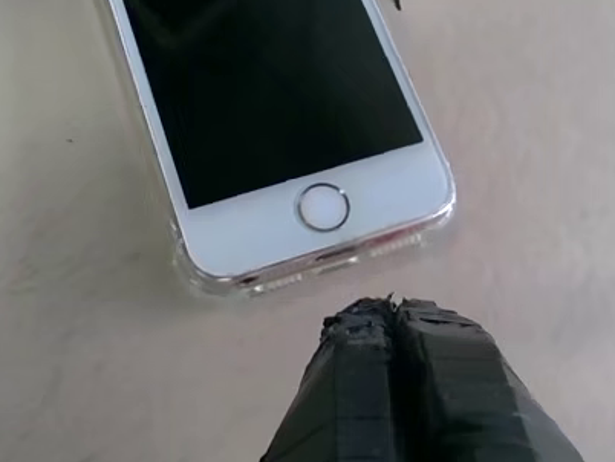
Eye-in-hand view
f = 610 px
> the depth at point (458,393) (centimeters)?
6.6
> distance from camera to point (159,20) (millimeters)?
134
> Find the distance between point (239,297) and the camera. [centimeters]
12.9
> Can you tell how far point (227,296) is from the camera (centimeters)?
12.8
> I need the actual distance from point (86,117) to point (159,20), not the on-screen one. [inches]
1.1
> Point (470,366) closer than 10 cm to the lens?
yes
